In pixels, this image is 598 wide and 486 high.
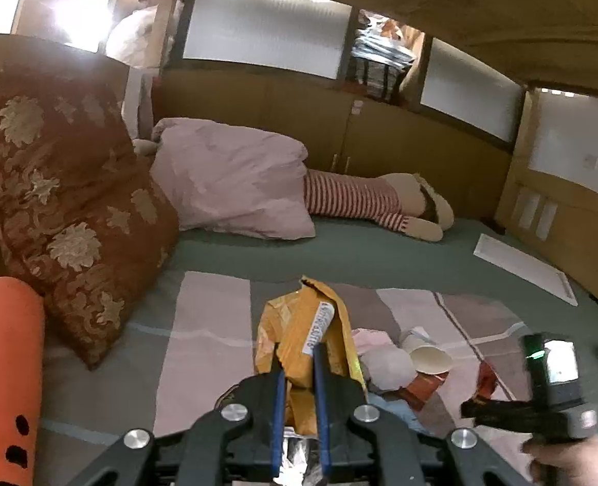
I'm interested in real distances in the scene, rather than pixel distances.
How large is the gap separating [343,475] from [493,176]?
192.3cm

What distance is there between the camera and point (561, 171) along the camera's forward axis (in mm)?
1232

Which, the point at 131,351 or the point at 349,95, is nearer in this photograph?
the point at 131,351

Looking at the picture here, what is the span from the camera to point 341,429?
2.78 inches

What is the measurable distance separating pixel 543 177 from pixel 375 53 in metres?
1.108

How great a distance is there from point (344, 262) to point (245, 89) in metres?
0.883

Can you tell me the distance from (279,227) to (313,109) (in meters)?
0.723

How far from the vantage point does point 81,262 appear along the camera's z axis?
0.347 m

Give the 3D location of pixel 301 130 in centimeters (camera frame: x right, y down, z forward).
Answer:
(1.1, -49.0, 131.5)

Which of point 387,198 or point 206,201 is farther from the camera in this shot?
point 387,198

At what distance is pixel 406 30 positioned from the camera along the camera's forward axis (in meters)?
1.411

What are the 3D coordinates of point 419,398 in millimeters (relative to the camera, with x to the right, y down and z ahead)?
(168, 211, 375)

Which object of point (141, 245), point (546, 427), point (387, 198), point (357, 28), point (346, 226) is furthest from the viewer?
point (357, 28)

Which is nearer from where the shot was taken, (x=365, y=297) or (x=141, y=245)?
(x=141, y=245)

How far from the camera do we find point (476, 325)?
23.73 inches

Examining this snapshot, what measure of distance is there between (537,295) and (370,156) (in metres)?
0.931

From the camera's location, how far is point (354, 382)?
9.3 centimetres

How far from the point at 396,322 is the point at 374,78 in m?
1.317

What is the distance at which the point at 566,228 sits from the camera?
1.155 m

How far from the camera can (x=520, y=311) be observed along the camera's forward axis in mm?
716

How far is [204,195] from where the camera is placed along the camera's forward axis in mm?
787

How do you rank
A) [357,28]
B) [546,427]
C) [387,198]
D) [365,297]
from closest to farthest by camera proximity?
[546,427] → [365,297] → [387,198] → [357,28]

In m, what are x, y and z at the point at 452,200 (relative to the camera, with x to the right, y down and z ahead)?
(0.829, -0.244, 1.565)
